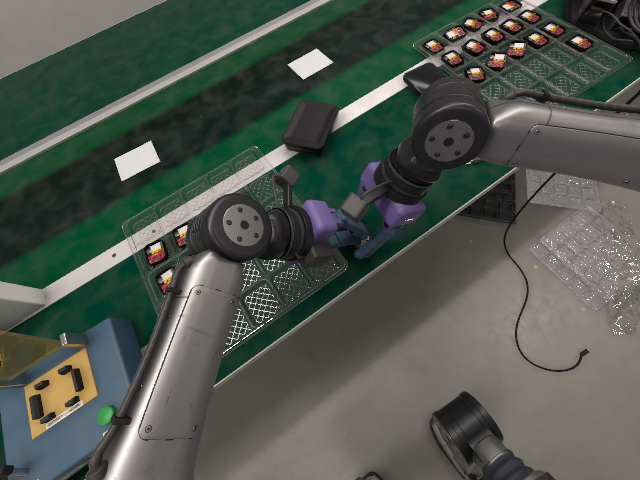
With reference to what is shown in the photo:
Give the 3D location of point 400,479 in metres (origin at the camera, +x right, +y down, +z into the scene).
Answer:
(0.277, 0.823, 0.897)

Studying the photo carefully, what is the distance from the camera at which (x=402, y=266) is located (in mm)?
1180

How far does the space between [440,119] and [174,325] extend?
0.284 meters

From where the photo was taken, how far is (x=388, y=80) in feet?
1.927

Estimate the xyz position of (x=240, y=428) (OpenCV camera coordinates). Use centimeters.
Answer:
(-30.5, 72.4, 100.2)

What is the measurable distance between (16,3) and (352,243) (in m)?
1.910

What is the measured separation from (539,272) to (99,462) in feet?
4.692

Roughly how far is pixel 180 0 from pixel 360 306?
124.0cm

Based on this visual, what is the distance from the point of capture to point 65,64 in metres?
0.740

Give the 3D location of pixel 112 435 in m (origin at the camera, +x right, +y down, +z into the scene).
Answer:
(-0.138, 0.130, 0.173)

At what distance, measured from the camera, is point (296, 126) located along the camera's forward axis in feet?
1.709

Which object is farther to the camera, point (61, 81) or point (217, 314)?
point (61, 81)

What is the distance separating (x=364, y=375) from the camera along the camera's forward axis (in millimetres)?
1029

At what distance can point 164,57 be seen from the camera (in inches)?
27.75

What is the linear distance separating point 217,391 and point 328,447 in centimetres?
48.1

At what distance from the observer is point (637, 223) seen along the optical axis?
114.8 cm

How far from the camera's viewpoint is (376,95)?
1.868 feet

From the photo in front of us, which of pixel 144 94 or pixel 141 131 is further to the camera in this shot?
pixel 144 94

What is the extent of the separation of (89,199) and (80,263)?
0.144 metres

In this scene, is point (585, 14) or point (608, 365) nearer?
point (585, 14)

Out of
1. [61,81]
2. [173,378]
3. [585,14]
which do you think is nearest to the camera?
[173,378]

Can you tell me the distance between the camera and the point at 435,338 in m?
1.054

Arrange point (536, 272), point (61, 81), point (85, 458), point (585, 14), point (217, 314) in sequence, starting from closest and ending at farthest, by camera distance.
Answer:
1. point (217, 314)
2. point (85, 458)
3. point (585, 14)
4. point (61, 81)
5. point (536, 272)
